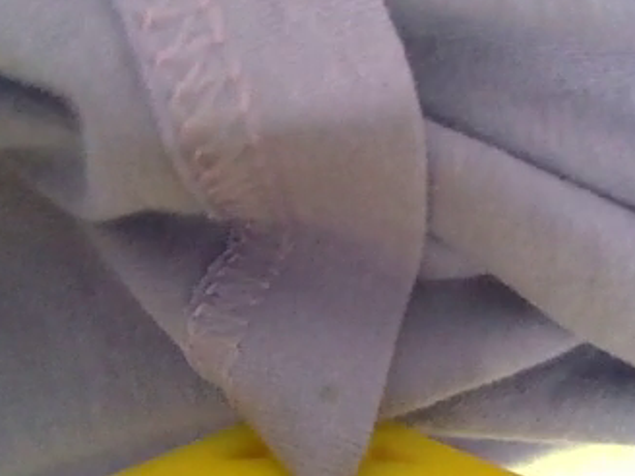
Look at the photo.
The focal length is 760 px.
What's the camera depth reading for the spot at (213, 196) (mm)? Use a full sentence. The picture puts the spot at (213, 196) at a depth of 77 mm.
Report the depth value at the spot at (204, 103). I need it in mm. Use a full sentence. The range from the camera to the spot at (204, 103) is 73 mm.
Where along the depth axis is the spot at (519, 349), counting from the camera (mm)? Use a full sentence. The spot at (519, 349) sits 88 mm from the camera.
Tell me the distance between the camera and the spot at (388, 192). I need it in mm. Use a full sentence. The camera depth at the spot at (388, 192) is 77 mm.
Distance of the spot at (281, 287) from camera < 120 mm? Yes.
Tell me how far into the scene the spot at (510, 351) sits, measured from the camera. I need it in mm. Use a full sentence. The camera's distance to the spot at (510, 351) comes out to 88 mm.
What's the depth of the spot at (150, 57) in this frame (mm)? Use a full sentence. The spot at (150, 57) has a depth from the camera of 73 mm.
